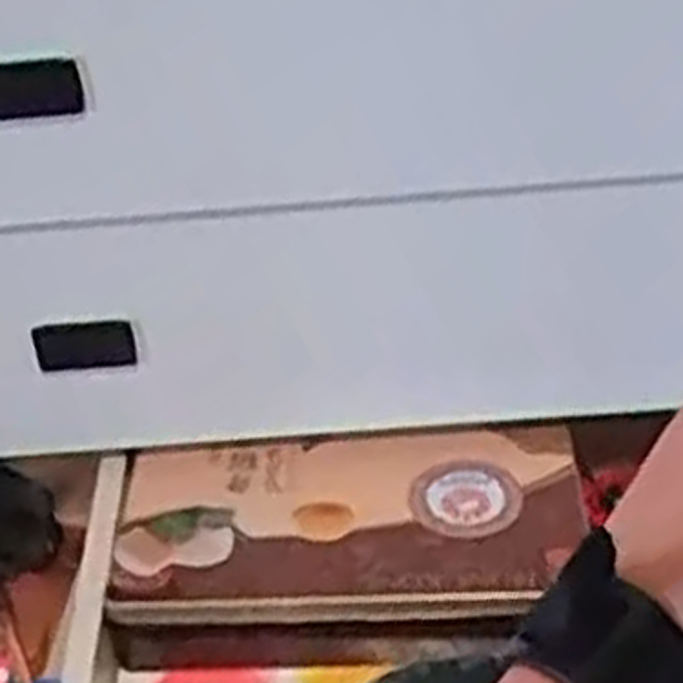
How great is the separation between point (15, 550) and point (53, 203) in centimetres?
32.5

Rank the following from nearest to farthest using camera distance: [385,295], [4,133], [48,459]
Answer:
[4,133], [385,295], [48,459]

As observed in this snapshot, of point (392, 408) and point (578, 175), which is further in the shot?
point (392, 408)

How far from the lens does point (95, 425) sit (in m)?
1.056

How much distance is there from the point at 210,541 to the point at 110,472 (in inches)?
4.60

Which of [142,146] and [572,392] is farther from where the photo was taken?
[572,392]

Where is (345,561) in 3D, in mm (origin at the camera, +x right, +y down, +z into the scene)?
(3, 153, 970)

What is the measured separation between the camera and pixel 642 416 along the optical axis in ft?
3.482

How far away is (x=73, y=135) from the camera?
0.892 meters

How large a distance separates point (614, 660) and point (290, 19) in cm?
59.0

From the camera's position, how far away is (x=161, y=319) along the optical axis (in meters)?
1.001

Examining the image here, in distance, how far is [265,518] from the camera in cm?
101.4

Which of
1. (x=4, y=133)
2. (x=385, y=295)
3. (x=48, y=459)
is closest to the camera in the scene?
(x=4, y=133)

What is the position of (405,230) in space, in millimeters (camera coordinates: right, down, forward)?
(44, -77, 958)

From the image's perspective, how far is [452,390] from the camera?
3.370ft

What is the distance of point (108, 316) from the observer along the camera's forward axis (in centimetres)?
100.9

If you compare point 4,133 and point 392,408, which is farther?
point 392,408

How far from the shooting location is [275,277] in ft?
3.215

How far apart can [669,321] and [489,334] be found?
0.132 m

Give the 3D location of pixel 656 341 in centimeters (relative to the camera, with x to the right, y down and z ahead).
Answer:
(23.2, 0.0, 101.7)

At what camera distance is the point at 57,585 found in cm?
115.6

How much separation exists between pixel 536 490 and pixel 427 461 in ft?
0.279

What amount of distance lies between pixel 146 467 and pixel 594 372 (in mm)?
351
